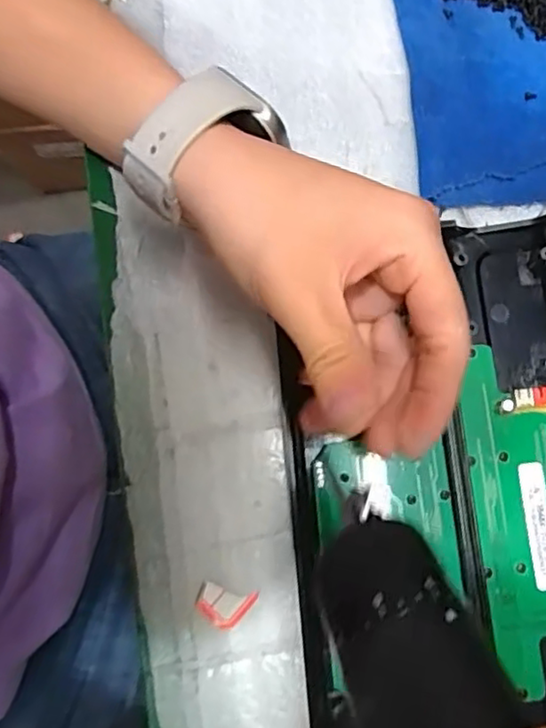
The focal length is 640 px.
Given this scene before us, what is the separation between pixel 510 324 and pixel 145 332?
16.4 centimetres

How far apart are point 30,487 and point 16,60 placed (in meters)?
0.229

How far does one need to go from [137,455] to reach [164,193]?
118mm

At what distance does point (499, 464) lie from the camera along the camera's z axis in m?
0.263

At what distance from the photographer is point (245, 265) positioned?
0.209 meters

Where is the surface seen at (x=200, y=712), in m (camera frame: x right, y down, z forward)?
(-0.025, 0.134, 0.274)

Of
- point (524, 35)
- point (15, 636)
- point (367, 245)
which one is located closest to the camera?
point (367, 245)

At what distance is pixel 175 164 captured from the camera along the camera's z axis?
8.59 inches

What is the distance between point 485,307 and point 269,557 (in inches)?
5.61

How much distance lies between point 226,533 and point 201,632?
0.038 metres

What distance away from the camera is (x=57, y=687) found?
1.488 feet

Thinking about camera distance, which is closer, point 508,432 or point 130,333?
point 508,432

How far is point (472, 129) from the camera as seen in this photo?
0.937ft

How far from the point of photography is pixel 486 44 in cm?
29.1

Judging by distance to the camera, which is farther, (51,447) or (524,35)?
(51,447)

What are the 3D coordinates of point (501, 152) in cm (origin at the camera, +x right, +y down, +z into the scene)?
(10.8, -10.0, 28.1)

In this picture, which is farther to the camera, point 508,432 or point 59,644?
point 59,644

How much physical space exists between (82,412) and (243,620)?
0.210 m

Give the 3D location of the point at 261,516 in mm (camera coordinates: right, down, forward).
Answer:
(-2, 61, 277)

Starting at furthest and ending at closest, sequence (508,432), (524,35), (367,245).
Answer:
(524,35), (508,432), (367,245)

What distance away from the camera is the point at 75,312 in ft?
1.594

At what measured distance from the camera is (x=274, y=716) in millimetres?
270

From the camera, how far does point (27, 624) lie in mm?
395
